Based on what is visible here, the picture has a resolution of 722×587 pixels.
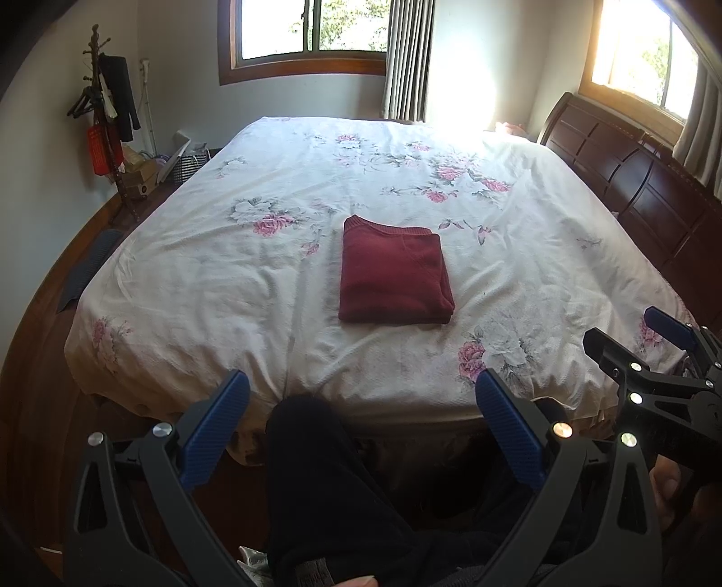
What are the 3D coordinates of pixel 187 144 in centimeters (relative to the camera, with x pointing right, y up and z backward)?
(-154.7, 134.8, -181.6)

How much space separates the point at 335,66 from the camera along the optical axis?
1.585 m

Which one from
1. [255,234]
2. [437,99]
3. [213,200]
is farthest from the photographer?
[437,99]

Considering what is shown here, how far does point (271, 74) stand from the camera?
161.1 cm

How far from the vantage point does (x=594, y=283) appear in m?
0.641

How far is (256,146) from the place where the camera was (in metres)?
1.192

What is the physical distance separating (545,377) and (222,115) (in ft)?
9.002

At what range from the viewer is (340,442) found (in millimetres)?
360

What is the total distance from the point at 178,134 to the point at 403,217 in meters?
2.517

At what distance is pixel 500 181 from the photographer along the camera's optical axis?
1.029 metres

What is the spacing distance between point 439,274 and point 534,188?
804 mm

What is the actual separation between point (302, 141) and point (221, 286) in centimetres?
103.2

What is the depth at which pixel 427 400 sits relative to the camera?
44.6 cm

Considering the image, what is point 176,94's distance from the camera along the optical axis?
5.135ft

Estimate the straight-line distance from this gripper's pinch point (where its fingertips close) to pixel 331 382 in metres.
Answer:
0.358

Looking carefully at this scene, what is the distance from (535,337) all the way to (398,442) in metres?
0.372

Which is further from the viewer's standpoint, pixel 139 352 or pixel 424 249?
pixel 424 249

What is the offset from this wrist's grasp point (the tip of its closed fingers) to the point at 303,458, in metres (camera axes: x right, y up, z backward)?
(-0.079, -0.182, -0.194)

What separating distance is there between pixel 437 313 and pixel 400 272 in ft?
0.375

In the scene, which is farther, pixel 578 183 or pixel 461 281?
pixel 578 183

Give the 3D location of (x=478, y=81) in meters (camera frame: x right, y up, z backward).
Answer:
(0.898, 1.675, -1.540)

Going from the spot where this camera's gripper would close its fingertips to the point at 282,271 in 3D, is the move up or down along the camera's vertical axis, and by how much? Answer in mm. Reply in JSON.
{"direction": "up", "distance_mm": 94}

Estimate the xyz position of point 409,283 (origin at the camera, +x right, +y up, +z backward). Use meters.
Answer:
(0.094, 0.028, -0.556)

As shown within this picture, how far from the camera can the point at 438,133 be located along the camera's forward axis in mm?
1413

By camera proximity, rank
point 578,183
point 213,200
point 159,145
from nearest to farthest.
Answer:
1. point 213,200
2. point 578,183
3. point 159,145

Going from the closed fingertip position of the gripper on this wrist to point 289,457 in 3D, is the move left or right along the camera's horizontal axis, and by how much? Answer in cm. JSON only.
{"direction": "left", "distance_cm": 10.0}
